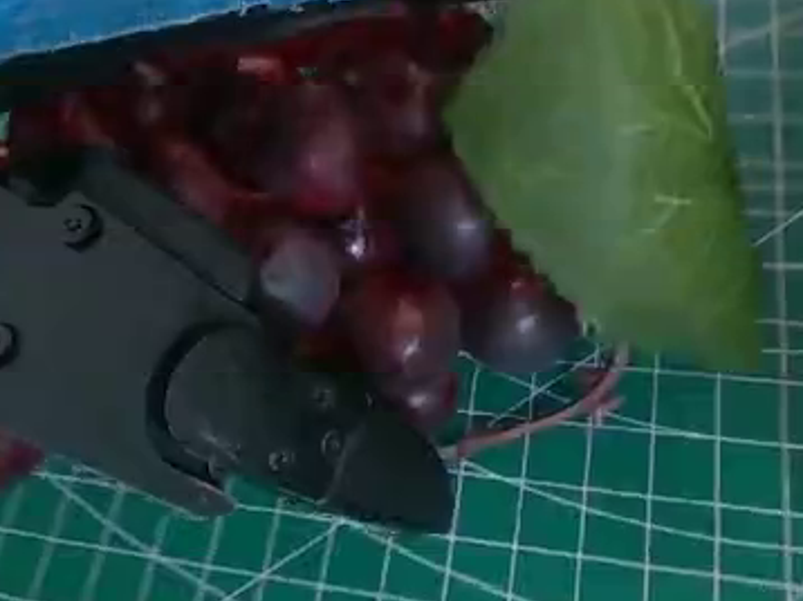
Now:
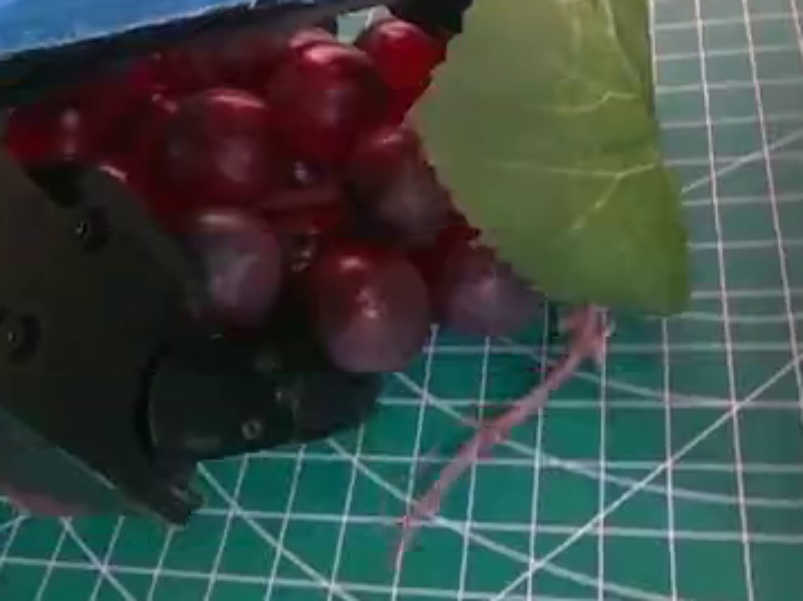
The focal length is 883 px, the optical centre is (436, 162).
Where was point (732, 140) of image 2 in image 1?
[743, 19]
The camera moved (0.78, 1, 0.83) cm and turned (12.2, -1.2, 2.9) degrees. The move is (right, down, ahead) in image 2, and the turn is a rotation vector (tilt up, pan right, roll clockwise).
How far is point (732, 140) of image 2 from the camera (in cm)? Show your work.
Same point in image 1: (743, 19)
Lens distortion: small
Without the rotation = (743, 19) rotated by (-12.2, 1.2, -2.9) degrees = (757, 192)
Disparity in y = 192 - 140 = 52 px
Pixels from centre = 192 - 162 = 30 px
Depth = (focal length * move down - pixels from centre * move ahead) / disparity = (883 * 1 - 30 * 0.83) / 52 = (883 - 24.9) / 52 = 858.1 / 52 = 16.5 cm
